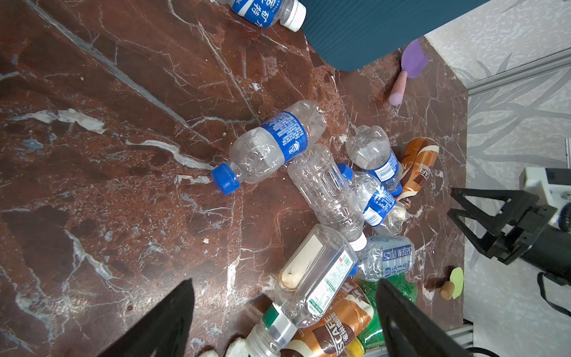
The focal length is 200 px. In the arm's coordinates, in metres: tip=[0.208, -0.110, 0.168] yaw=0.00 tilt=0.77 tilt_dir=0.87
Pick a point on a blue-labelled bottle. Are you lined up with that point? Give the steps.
Blue-labelled bottle: at (268, 145)
Going straight down, the gripper lands at: (207, 237)
Offset right in the picture ≈ 0.050 m
Offset up in the picture ≈ 0.095 m
Picture right, in the arm's axes = (cos(yaw), sin(yaw)) = (cos(0.00), sin(0.00)) = (1.000, 0.000)
Picture up, in the arm's axes = (-sin(yaw), cos(yaw)) = (0.000, 1.000)
Move = offset right · picture right + offset up · picture up = 0.050 · (1.000, 0.000) + 0.095 · (0.000, 1.000) = (0.050, 0.095) m
Target = tip + move = (0.208, -0.110) + (0.050, 0.095) = (0.258, -0.015) m
Length of the move = √(0.050² + 0.095²) = 0.107 m
Lined up (within 0.02 m)? 0.107 ≥ 0.02, so no
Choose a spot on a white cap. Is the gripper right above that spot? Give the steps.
White cap: at (296, 19)
Going straight down, the gripper lands at: (207, 237)
Offset right in the picture ≈ 0.094 m
Offset up in the picture ≈ 0.261 m
Picture right, in the arm's axes = (cos(yaw), sin(yaw)) = (cos(0.00), sin(0.00)) = (1.000, 0.000)
Picture up, in the arm's axes = (-sin(yaw), cos(yaw)) = (0.000, 1.000)
Move = offset right · picture right + offset up · picture up = 0.094 · (1.000, 0.000) + 0.261 · (0.000, 1.000) = (0.094, 0.261) m
Target = tip + move = (0.208, -0.110) + (0.094, 0.261) = (0.302, 0.151) m
Length of the move = √(0.094² + 0.261²) = 0.277 m
Lined up (within 0.02 m)? 0.277 ≥ 0.02, so no
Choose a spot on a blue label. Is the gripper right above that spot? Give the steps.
Blue label: at (284, 127)
Going straight down, the gripper lands at: (207, 237)
Offset right in the picture ≈ 0.070 m
Offset up in the picture ≈ 0.118 m
Picture right, in the arm's axes = (cos(yaw), sin(yaw)) = (cos(0.00), sin(0.00)) = (1.000, 0.000)
Picture up, in the arm's axes = (-sin(yaw), cos(yaw)) = (0.000, 1.000)
Move = offset right · picture right + offset up · picture up = 0.070 · (1.000, 0.000) + 0.118 · (0.000, 1.000) = (0.070, 0.118) m
Target = tip + move = (0.208, -0.110) + (0.070, 0.118) = (0.278, 0.008) m
Length of the move = √(0.070² + 0.118²) = 0.137 m
Lined up (within 0.02 m)? 0.137 ≥ 0.02, so no
